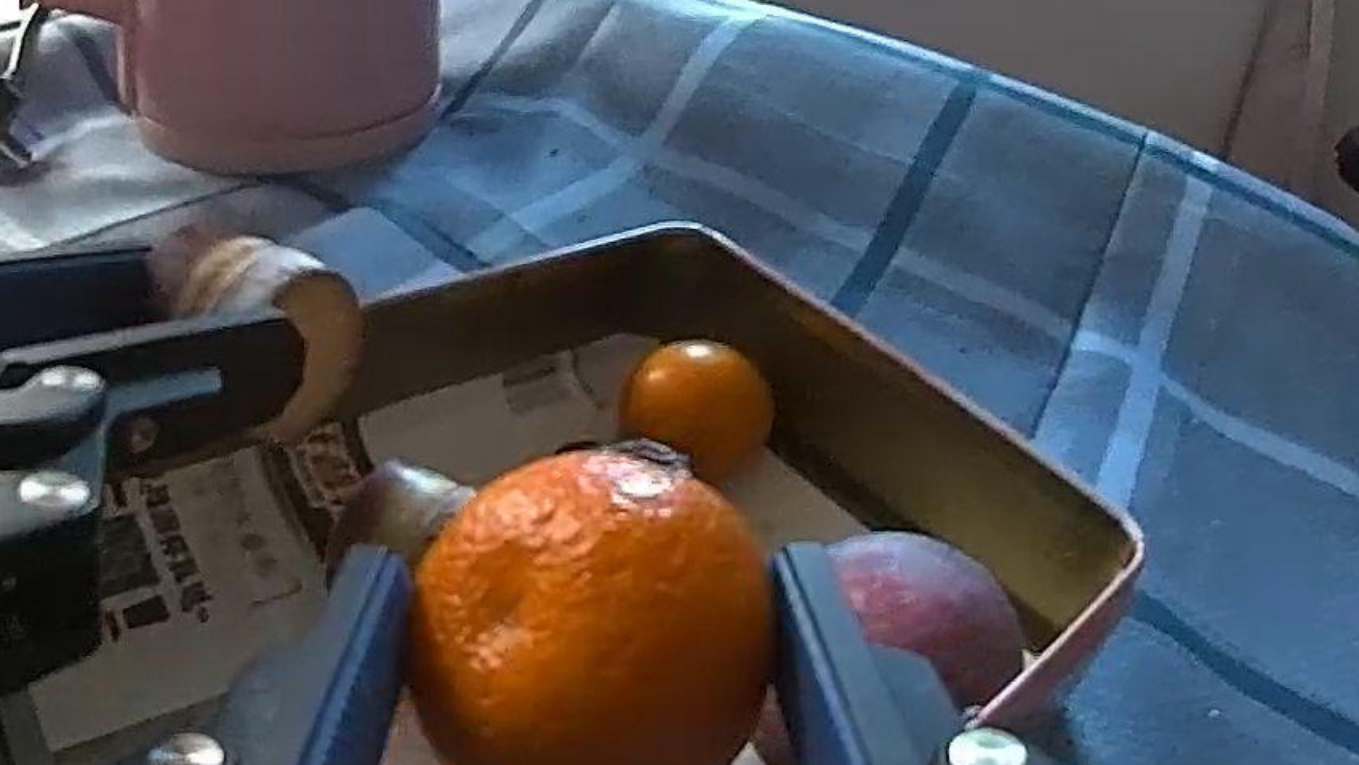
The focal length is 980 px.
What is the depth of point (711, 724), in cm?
9.9
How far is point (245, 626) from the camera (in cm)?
18.4
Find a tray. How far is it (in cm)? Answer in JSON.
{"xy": [877, 442], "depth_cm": 22.1}
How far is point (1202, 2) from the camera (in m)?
1.72
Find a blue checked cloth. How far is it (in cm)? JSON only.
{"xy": [1340, 500], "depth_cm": 24.0}
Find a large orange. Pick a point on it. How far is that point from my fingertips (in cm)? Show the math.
Where the fingertips would meet: pixel (584, 590), depth ≈ 12.9 cm
Large orange: pixel (593, 623), depth ≈ 10.0 cm
Forward = object depth - fingertip depth = 10.0 - 12.9 = -2.9 cm
Right of the fingertips ≈ 0.1 cm
Down from the fingertips ≈ -0.5 cm
Straight-line distance = √(forward² + right² + down²) = √((-2.9)² + 0.1² + (-0.5)²) = 2.9 cm
